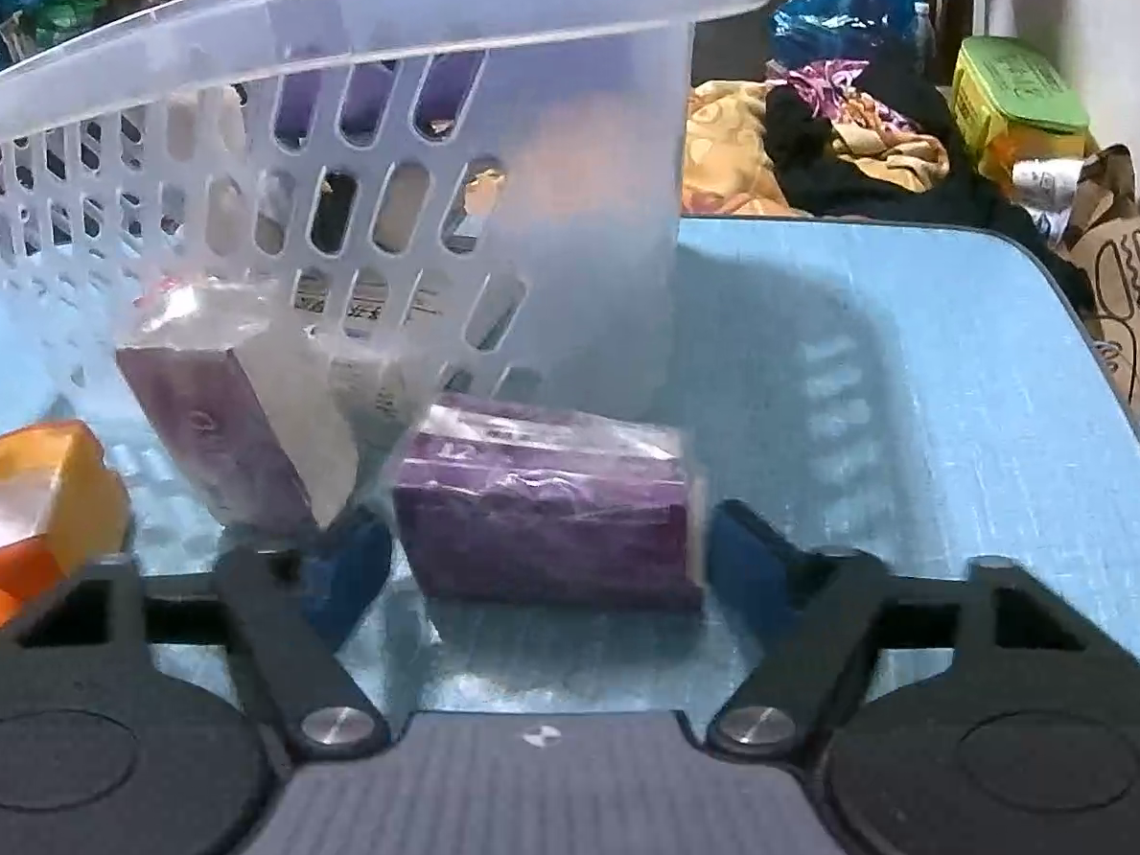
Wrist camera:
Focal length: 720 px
Would the purple packet go between two walls 8cm apart? Write 1 for yes and 0 for no.
Answer:
1
Guess how far the purple packet is from the lens. Report lengths in cm. Digits only.
Answer:
12.8
What's the distance to the orange bottle from the camera position? Report lengths in cm. Digits only.
Answer:
14.4
